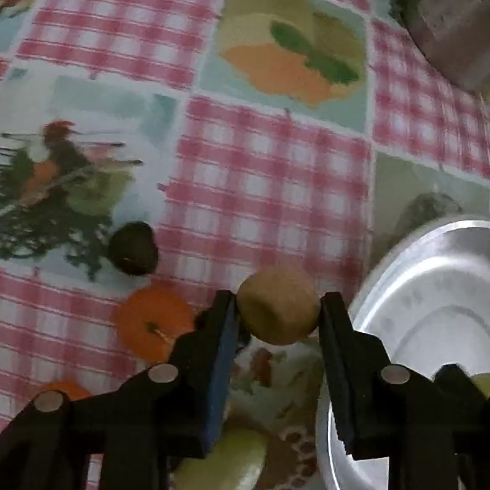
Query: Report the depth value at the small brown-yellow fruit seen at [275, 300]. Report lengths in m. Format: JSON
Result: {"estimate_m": 0.112}
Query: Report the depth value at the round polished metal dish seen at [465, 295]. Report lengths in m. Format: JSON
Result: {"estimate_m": 0.242}
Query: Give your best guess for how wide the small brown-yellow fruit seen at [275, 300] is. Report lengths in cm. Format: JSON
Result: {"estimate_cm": 2.5}
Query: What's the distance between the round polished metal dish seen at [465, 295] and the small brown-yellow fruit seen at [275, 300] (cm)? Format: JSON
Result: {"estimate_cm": 19.1}
